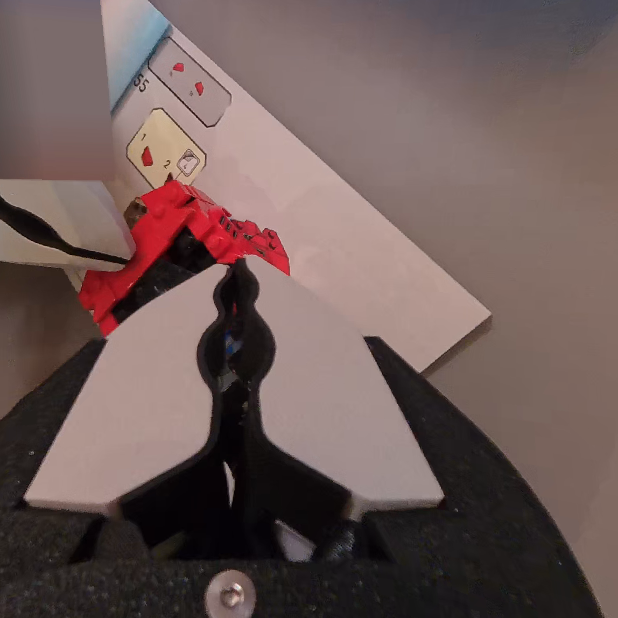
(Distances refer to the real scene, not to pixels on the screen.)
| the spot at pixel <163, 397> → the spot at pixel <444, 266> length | 10.9cm |
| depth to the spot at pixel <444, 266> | 15.4cm |
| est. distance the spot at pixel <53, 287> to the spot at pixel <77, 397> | 17.5cm |
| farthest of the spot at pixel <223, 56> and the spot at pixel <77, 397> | the spot at pixel <223, 56> |
